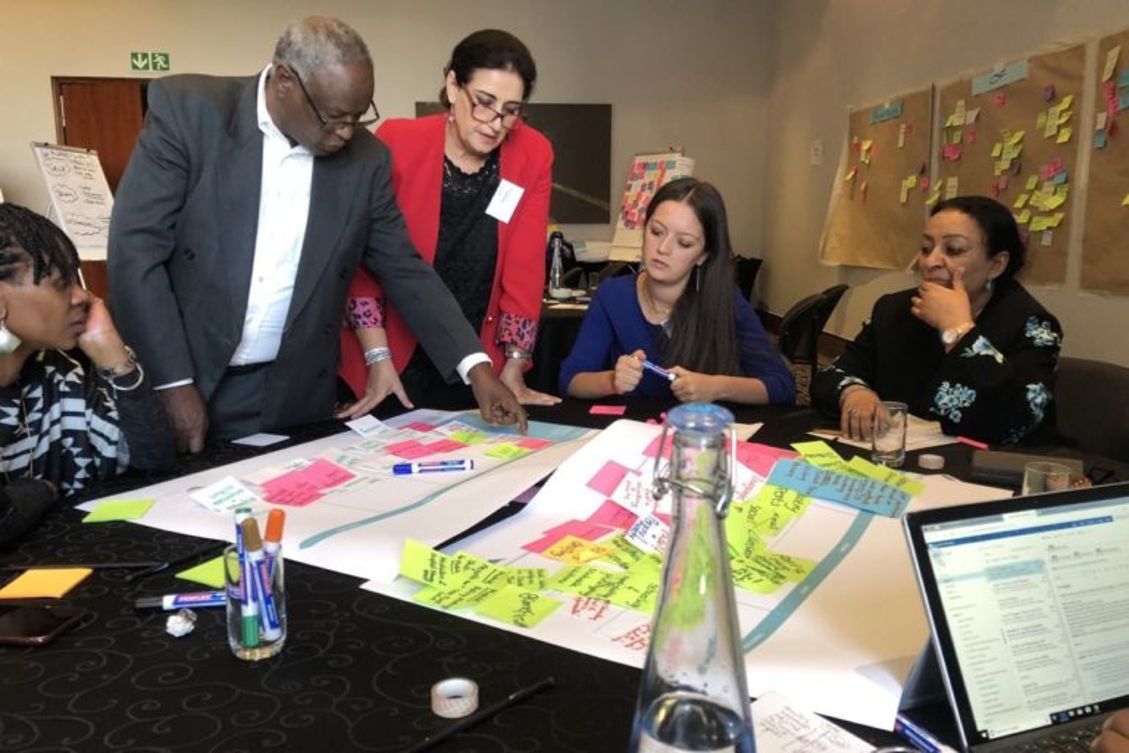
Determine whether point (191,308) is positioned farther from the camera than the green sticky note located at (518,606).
yes
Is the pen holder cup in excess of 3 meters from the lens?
no
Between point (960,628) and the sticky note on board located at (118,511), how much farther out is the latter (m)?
roughly 0.5 meters
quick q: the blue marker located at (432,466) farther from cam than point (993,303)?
no
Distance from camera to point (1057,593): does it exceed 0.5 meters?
yes
